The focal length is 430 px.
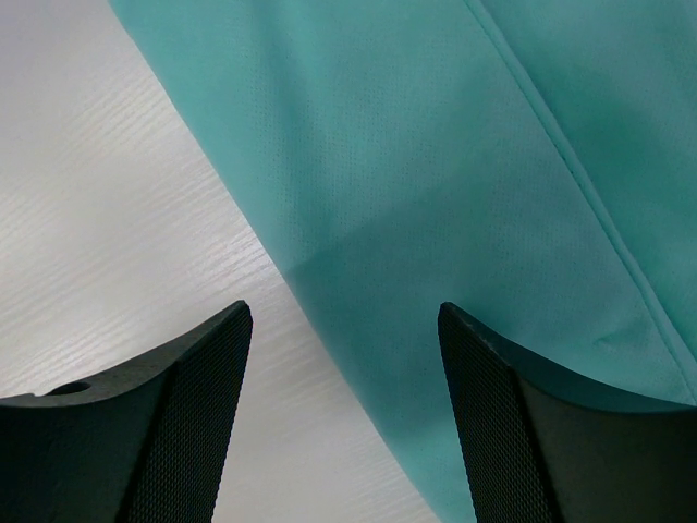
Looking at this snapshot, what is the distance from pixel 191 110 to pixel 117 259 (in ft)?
0.250

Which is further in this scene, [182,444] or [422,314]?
[422,314]

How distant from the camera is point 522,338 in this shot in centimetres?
16.3

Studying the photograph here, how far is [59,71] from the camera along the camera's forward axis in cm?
17.8

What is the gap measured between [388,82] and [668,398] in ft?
0.521

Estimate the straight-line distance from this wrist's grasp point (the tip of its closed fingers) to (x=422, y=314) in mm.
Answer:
39

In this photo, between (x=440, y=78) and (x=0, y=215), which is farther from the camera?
(x=0, y=215)

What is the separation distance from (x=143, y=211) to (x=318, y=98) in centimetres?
9.1

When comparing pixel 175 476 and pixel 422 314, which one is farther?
pixel 422 314

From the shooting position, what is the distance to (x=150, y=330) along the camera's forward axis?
0.197m

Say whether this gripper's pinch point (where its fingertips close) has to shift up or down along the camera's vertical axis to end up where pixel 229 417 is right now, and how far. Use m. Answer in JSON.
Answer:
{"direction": "down", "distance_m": 0.028}

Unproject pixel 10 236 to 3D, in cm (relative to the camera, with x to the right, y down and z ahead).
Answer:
(-16.0, -1.1, 19.9)

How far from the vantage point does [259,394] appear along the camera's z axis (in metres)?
0.195

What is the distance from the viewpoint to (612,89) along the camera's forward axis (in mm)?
147

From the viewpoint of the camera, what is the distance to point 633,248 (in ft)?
0.507

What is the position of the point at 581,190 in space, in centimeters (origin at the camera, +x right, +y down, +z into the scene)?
(8.3, -2.6, 15.3)

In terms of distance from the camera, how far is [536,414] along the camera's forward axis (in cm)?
7.2

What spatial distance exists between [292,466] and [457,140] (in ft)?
0.534

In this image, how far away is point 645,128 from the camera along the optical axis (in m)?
0.147

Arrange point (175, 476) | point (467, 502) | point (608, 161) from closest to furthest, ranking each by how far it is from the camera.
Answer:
1. point (175, 476)
2. point (608, 161)
3. point (467, 502)

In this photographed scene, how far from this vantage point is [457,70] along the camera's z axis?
0.154 meters

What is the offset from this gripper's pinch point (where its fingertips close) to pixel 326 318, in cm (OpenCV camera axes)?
(-0.7, 0.6, 2.9)

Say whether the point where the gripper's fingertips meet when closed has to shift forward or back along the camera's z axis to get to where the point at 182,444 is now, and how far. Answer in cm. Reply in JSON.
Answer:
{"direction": "back", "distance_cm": 5.9}

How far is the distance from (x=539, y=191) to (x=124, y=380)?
144 mm

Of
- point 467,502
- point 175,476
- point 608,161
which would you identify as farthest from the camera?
point 467,502

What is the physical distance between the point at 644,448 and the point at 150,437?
0.249 feet

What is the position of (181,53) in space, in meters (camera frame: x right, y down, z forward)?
(-0.067, -0.082, 0.168)
